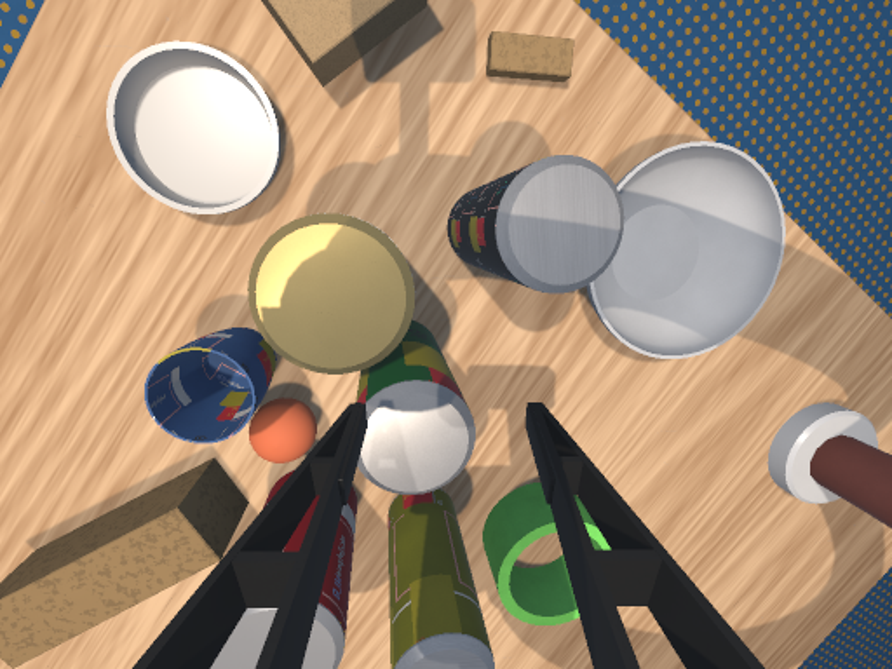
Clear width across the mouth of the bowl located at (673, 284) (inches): 5.3
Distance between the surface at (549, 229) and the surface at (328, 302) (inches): 3.6
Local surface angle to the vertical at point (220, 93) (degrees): 90
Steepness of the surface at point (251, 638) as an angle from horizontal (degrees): 0
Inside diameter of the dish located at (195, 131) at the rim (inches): 3.2
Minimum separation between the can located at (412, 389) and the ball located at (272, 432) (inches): 1.7
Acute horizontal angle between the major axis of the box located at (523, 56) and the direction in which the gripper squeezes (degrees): 2
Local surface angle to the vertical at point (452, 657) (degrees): 89
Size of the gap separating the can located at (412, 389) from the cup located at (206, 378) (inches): 2.1
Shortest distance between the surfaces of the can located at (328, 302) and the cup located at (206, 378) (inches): 1.4
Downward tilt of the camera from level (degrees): 74
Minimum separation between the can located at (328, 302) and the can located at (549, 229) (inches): 1.4
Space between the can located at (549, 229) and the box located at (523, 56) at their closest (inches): 2.6
